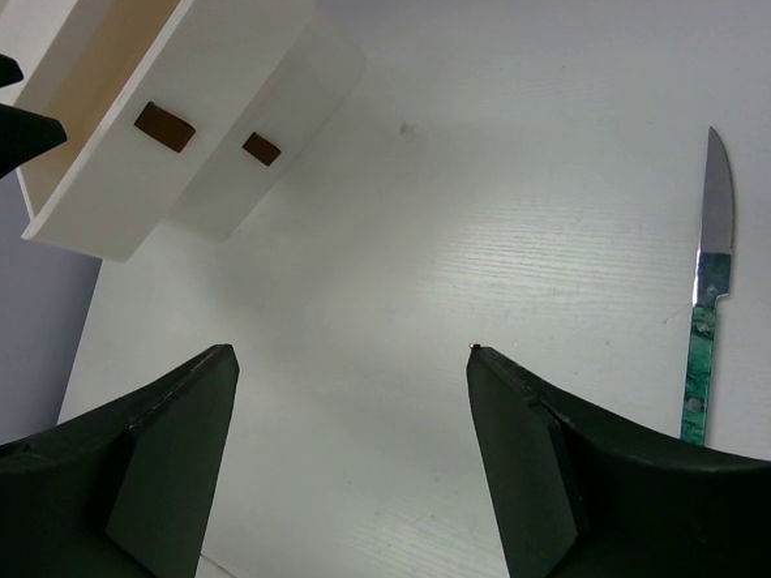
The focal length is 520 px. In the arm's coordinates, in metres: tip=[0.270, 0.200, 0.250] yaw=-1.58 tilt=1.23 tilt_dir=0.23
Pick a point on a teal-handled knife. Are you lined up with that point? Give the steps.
Teal-handled knife: pixel (714, 257)
Going straight down, the gripper lands at: (564, 405)
Offset right in the picture ≈ 0.099 m
Offset up in the picture ≈ 0.084 m
Picture right, in the arm's axes = (cos(yaw), sin(yaw)) = (cos(-1.58), sin(-1.58)) = (-0.009, -1.000)
Picture up, in the arm's axes = (-sin(yaw), cos(yaw)) = (1.000, -0.009)
Move = offset right × picture right + offset up × picture up = 0.099 × (-0.009, -1.000) + 0.084 × (1.000, -0.009) = (0.083, -0.100) m
Goal = tip + move = (0.270, 0.200) + (0.083, -0.100) = (0.353, 0.100) m
Distance to move = √(0.083² + (-0.100)²) = 0.130 m
Lined up (within 0.02 m)? 0.130 ≥ 0.02, so no
